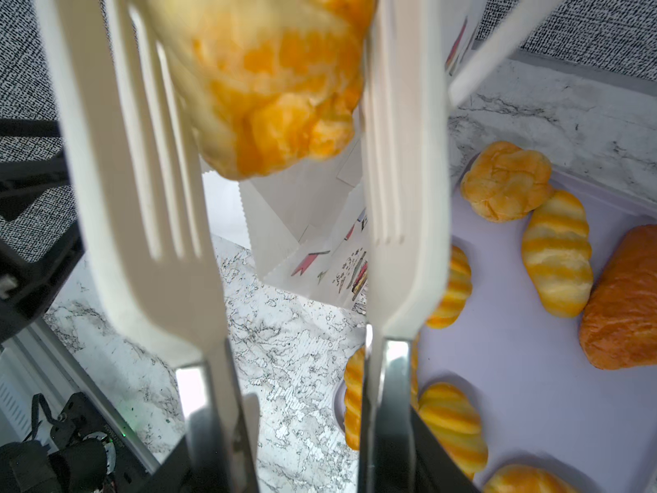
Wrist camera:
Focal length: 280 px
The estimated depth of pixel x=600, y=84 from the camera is 36.6 centimetres.
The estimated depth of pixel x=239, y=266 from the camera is 41.1 centimetres.
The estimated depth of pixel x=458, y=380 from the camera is 32.6 centimetres.
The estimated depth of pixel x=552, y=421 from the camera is 30.4 centimetres.
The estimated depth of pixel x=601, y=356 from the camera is 29.1 centimetres.
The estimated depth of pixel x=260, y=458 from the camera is 35.1 centimetres.
